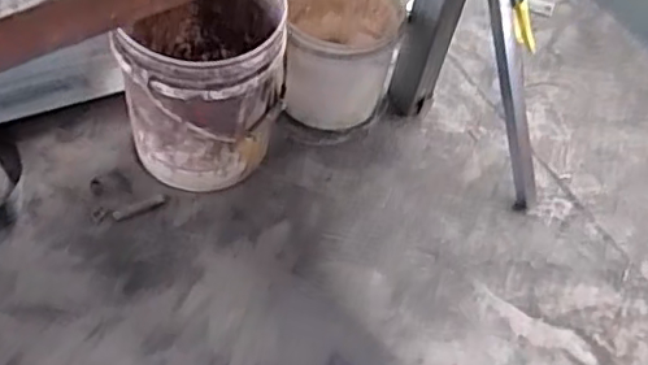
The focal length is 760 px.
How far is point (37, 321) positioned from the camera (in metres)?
1.344

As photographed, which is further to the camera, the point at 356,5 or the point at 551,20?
the point at 551,20

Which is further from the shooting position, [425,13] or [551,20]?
[551,20]

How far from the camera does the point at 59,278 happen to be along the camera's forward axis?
139.2 centimetres

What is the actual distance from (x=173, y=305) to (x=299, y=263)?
0.245 metres

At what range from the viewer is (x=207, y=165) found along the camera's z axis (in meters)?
1.451

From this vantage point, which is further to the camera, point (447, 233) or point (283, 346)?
point (447, 233)

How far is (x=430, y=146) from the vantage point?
64.18 inches

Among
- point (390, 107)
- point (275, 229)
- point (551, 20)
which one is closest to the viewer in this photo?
point (275, 229)

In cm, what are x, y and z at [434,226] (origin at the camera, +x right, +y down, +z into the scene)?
(21.7, 8.7, 150.6)

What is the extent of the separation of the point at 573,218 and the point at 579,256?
0.085m

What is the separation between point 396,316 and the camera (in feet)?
4.572

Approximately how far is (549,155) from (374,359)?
625 millimetres

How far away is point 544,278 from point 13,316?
97.7 cm

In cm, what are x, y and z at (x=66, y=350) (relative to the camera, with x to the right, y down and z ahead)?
(-44.2, 28.7, 131.5)

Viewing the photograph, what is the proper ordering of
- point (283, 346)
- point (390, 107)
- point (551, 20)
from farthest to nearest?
point (551, 20) > point (390, 107) > point (283, 346)

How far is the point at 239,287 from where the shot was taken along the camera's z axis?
139.9 cm

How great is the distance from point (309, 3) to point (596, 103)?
0.695m

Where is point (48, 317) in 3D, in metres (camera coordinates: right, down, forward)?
(-0.486, 0.238, 1.350)

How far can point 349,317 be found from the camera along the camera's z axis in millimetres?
1385

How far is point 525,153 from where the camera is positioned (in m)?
1.625

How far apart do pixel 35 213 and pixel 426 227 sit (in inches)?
29.82

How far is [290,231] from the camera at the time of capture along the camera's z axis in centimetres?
148.1
